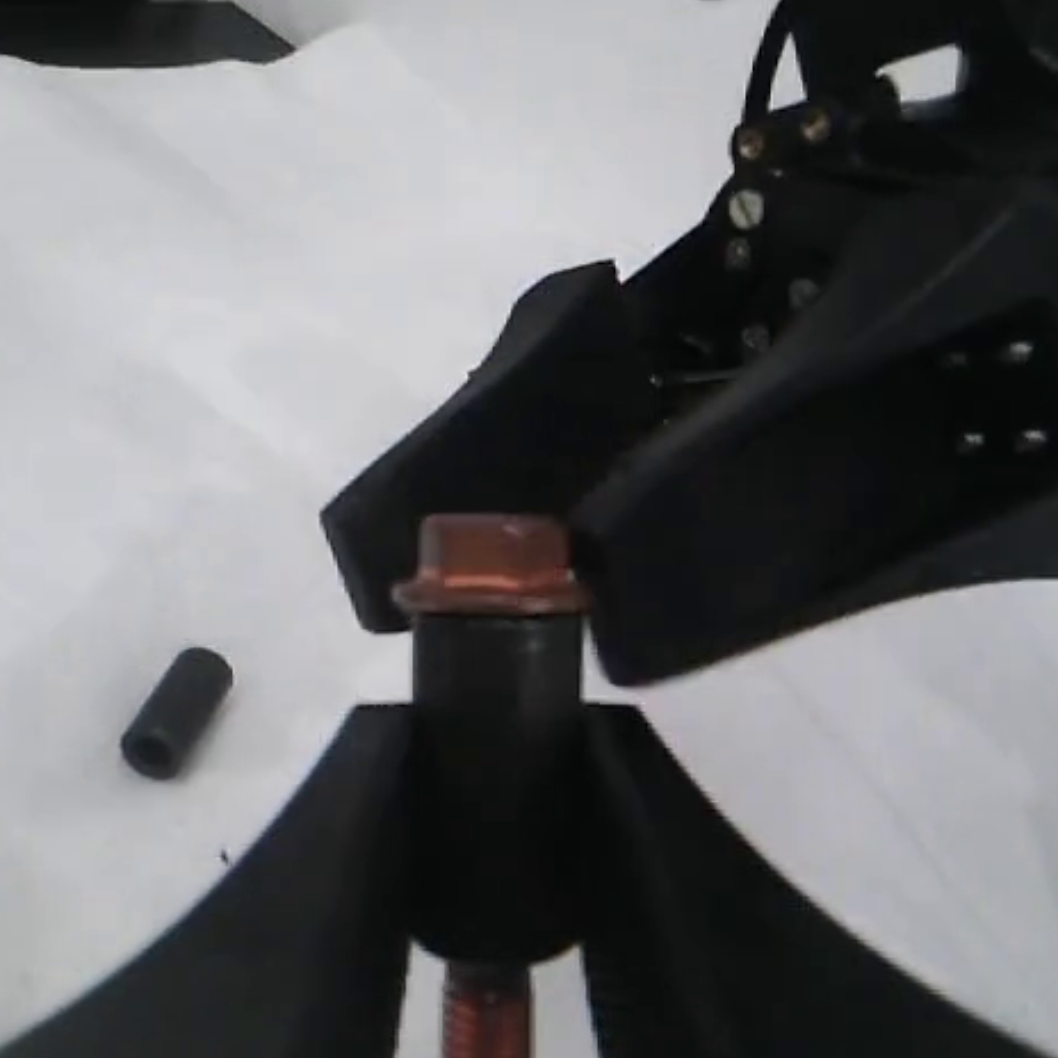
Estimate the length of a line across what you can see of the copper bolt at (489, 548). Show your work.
Physical size ≈ 1.0 cm
Endpoints: (488, 613), (490, 513)
Size in pixels = √((490 - 488)² + (613 - 513)²) = 100 px
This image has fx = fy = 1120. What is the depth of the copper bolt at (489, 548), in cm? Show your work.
Distance from the camera = focal length · physical size / size in pixels = 1120 · 1.0 / 100 = 11.2 cm
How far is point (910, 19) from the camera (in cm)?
15.7
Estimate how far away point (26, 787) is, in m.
0.273
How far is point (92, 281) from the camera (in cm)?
43.7
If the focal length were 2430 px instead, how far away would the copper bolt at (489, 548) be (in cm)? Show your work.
Distance from the camera = focal length · physical size / size in pixels = 2430 · 1.0 / 100 = 24.3 cm
